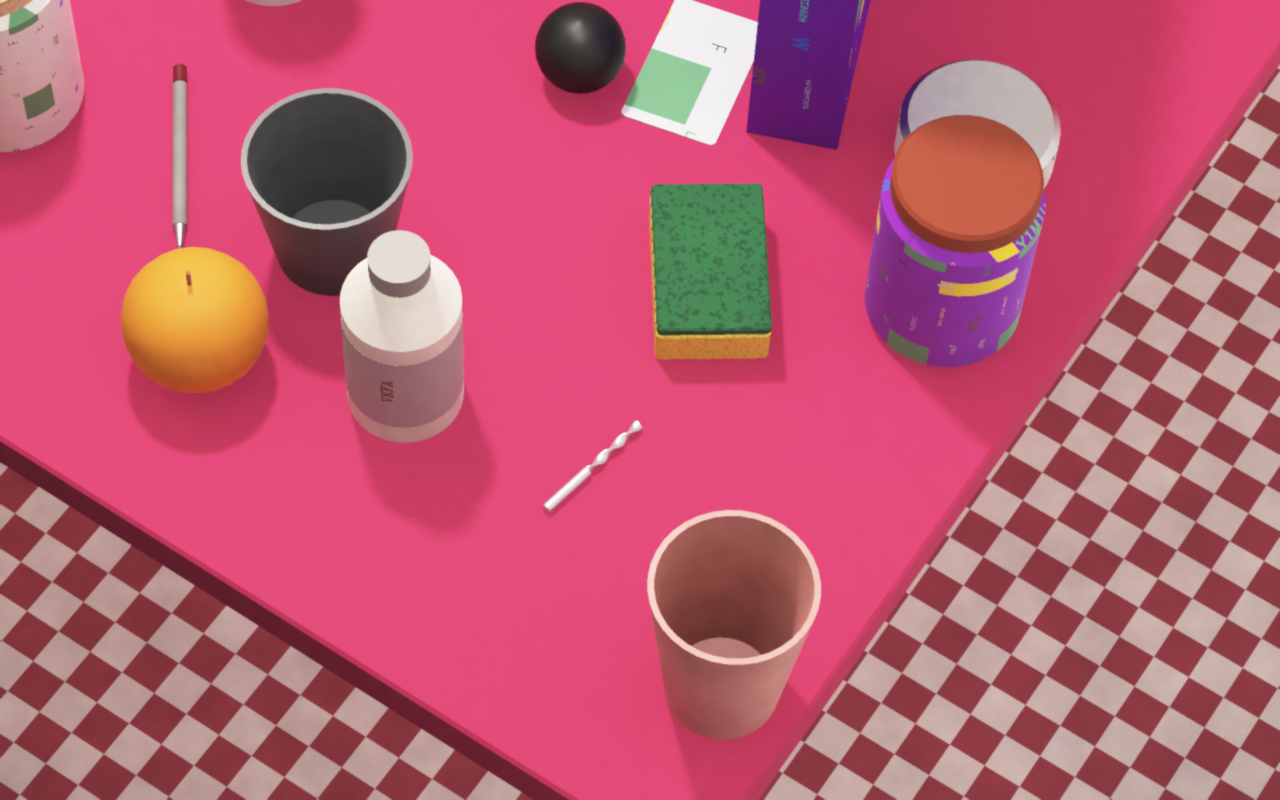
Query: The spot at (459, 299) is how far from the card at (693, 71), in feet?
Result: Roughly 0.8 ft.
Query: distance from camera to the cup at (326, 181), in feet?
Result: Roughly 5.8 ft.
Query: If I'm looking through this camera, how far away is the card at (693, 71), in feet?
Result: Roughly 6.0 ft.
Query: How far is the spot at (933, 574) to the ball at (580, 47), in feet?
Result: Roughly 2.9 ft.
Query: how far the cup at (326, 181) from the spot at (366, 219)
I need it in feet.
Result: Roughly 0.3 ft.
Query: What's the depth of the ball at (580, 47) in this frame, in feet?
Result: Roughly 5.9 ft.
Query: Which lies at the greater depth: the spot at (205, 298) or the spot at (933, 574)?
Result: The spot at (933, 574).
